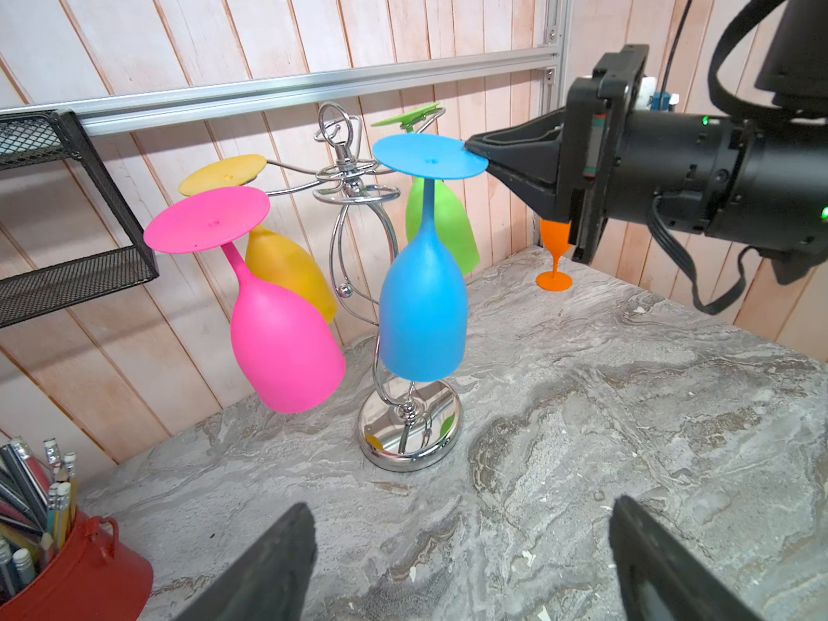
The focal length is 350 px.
Q1. So is the red pencil cup at pixel (95, 583) left of the fingers, or right of them?
A1. I'd say left.

Q2. How big a vertical shift, in the gripper's frame, aims the gripper at the red pencil cup at pixel (95, 583)? Roughly is fine.
A2. Nudge it 24cm down.

Q3. Along the direction of approach, how far does the red pencil cup at pixel (95, 583) lie ahead of the tips? Roughly is fine.
A3. Approx. 12cm.

